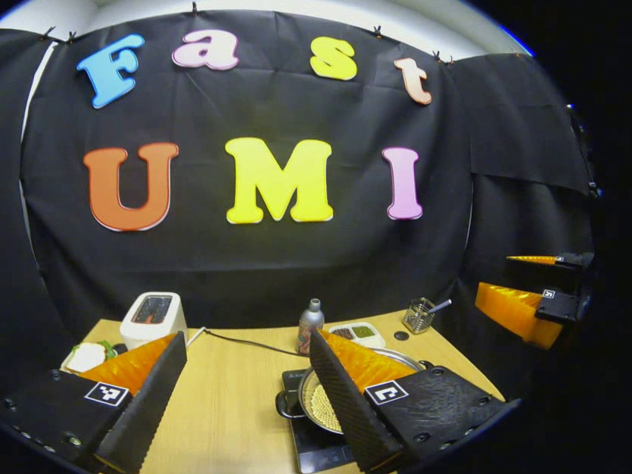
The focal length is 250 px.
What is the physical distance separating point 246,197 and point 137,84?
0.548 metres

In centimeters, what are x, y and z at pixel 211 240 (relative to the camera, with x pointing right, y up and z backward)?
(-29.8, -1.2, -64.7)

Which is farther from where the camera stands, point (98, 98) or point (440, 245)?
point (440, 245)

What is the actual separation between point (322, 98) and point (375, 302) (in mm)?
866

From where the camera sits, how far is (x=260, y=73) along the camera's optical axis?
577mm

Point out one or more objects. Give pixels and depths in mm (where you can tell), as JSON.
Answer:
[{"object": "cooktop", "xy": [318, 453]}, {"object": "metal bottle", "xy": [309, 325]}, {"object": "wooden table", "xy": [224, 398], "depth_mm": 386}, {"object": "sandwich plate", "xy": [88, 355], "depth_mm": 300}, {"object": "pot", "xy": [321, 406]}, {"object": "wire holder", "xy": [420, 314]}]

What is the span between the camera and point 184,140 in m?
0.556

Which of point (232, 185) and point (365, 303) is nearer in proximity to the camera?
point (232, 185)

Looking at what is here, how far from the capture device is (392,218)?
855mm

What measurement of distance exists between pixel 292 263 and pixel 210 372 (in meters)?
0.439

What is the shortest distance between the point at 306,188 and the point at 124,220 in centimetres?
56.1

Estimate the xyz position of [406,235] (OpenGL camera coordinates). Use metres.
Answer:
(0.353, 0.004, -0.898)

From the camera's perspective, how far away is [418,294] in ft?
3.109

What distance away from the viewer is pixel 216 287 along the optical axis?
2.246 ft

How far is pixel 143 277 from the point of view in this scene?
59.4 cm

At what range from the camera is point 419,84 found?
2.648ft

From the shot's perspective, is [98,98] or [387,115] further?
[387,115]

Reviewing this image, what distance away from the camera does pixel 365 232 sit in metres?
0.827
